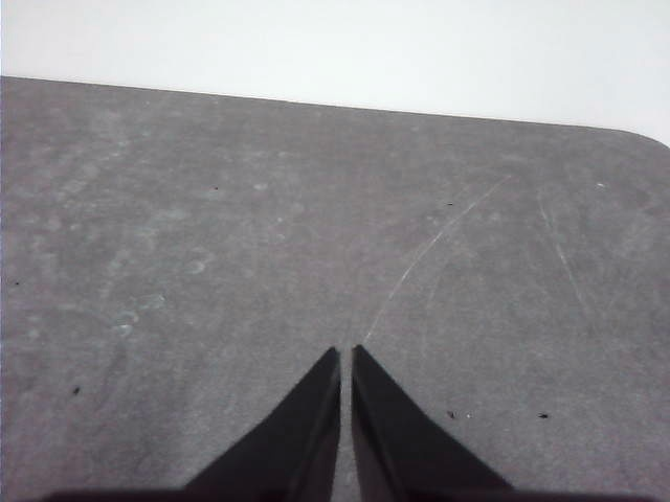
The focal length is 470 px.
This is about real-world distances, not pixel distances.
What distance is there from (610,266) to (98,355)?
39.2 cm

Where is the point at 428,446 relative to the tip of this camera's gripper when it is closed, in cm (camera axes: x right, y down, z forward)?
(1.3, 0.2, -4.6)

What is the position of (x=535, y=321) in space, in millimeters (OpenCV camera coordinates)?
(134, 51, 331)

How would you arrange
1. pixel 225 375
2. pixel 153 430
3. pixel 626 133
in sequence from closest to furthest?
pixel 153 430
pixel 225 375
pixel 626 133

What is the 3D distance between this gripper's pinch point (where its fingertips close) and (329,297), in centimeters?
20.6

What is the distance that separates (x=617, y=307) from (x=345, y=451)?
244mm

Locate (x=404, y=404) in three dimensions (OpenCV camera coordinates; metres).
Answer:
(0.012, 0.030, 0.091)

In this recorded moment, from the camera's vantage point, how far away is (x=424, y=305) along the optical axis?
1.091 feet

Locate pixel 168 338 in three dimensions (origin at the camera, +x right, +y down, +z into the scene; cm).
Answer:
(-10.4, 5.3, 28.1)

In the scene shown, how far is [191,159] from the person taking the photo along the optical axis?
0.488 metres

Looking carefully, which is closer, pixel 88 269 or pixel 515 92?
pixel 88 269

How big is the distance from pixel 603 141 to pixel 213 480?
29.81 inches

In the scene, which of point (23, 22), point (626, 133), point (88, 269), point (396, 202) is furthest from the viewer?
point (626, 133)

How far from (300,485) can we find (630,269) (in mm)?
414

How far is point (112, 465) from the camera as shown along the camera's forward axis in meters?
0.213

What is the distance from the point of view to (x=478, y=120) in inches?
27.94

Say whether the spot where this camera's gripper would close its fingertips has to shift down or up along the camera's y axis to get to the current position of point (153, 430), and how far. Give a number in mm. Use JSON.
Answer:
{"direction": "down", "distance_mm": 58}

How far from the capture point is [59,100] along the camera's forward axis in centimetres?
58.5

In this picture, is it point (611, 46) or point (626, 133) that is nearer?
point (611, 46)

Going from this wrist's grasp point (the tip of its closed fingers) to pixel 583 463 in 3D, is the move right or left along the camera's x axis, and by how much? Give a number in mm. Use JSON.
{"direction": "right", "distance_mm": 121}

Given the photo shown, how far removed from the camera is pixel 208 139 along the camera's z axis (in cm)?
53.5

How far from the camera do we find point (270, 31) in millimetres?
635

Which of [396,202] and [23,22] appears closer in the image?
[396,202]

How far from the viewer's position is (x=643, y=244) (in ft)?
1.453

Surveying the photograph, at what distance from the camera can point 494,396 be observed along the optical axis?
0.891 feet

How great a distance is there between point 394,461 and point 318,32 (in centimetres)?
65.1

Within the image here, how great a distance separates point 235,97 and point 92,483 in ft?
1.866
